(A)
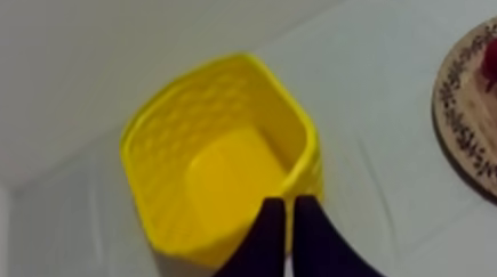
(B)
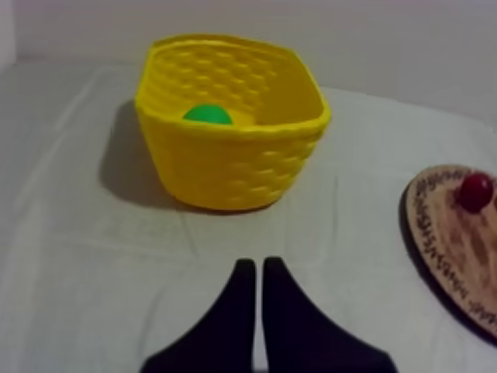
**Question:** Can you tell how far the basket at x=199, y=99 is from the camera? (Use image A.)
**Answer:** 556 millimetres, roughly.

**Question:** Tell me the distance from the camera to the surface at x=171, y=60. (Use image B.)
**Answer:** Estimated at 474 millimetres.

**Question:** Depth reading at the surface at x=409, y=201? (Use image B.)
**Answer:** Roughly 450 millimetres.

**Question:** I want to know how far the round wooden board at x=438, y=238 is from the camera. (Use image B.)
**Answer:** It's roughly 412 millimetres from the lens.

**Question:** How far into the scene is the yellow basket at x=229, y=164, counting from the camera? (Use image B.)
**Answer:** About 344 millimetres from the camera.

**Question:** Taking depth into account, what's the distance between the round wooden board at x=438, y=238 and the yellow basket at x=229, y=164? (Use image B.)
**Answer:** The distance is about 263 millimetres.

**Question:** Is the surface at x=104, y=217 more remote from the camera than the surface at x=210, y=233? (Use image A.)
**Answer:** yep

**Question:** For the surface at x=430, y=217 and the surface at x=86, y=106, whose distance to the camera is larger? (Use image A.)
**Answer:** The surface at x=86, y=106 is farther.

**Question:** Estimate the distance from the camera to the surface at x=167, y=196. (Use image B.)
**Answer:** 409 millimetres, roughly.

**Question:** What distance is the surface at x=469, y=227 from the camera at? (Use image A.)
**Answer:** 397 millimetres.

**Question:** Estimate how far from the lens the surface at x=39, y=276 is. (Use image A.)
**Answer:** Its depth is about 586 millimetres.

